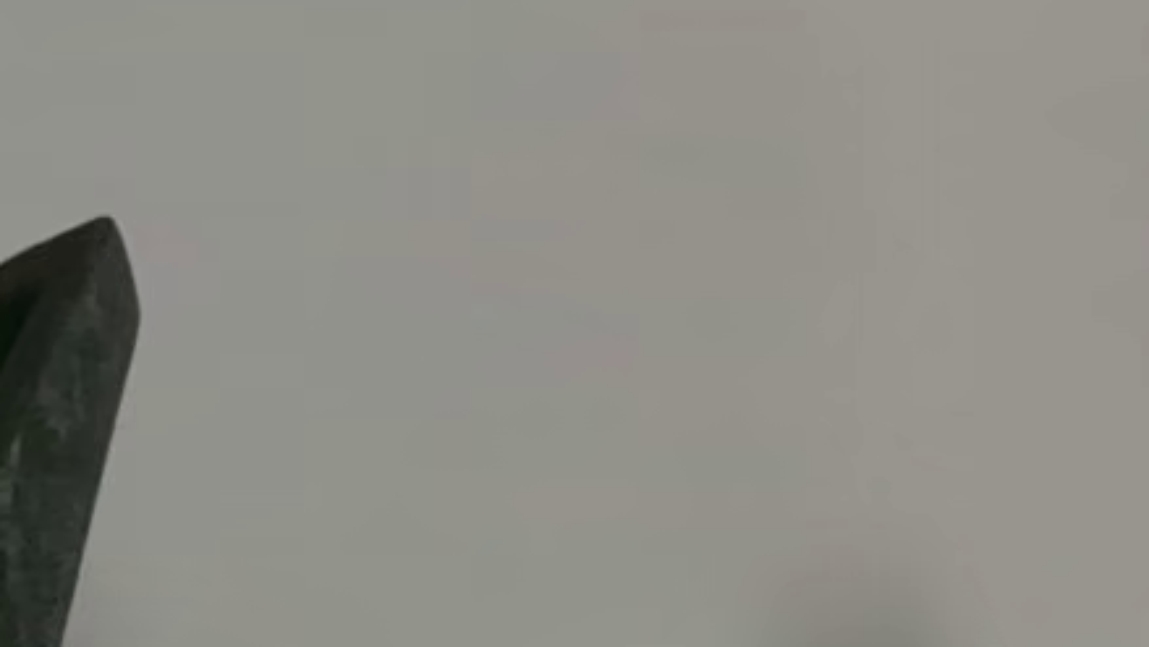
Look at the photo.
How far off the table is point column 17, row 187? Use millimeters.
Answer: 0 mm
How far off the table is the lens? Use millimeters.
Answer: 198 mm
